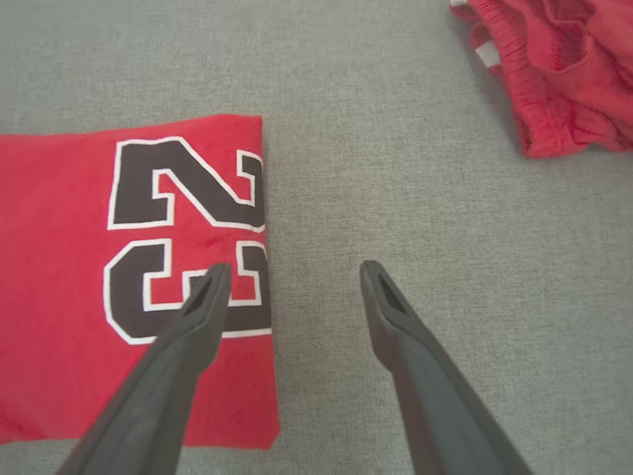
Seen from the camera, the spot at x=364, y=40 lies at a depth of 22.3 cm.
Taking depth into account, the spot at x=376, y=380 and the spot at x=432, y=379 are 9.7 cm apart.
Measured from the camera, the spot at x=8, y=394 is 12.5 cm away.
Between the spot at x=366, y=424 and the spot at x=432, y=379, the nearer to the camera turns out to be the spot at x=432, y=379.
The camera depth at the spot at x=376, y=380 is 15.6 cm.
The distance between the camera and the spot at x=2, y=415 comes out to 12.5 cm.
